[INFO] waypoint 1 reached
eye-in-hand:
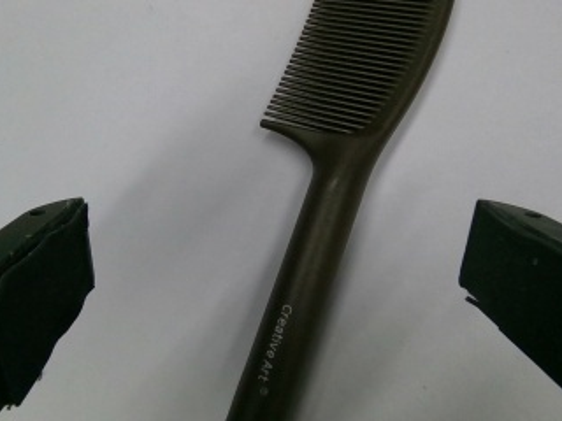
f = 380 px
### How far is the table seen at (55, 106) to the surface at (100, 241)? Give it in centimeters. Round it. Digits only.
7

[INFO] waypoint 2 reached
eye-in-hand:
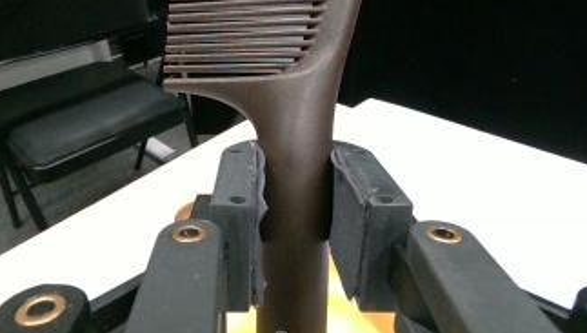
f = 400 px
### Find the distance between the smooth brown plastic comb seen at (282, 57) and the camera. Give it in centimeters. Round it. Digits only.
10

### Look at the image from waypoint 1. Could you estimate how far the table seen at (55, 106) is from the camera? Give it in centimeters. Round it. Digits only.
17

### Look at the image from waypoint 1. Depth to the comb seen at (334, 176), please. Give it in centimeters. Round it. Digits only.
14

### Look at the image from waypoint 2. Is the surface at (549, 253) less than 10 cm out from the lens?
Nope.

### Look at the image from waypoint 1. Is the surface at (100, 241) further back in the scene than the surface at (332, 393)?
Yep.

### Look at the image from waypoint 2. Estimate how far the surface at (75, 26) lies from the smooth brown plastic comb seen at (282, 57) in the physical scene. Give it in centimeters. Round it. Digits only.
78

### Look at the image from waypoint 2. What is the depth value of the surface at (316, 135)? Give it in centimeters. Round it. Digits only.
10

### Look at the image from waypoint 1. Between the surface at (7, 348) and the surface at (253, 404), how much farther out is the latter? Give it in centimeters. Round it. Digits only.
6

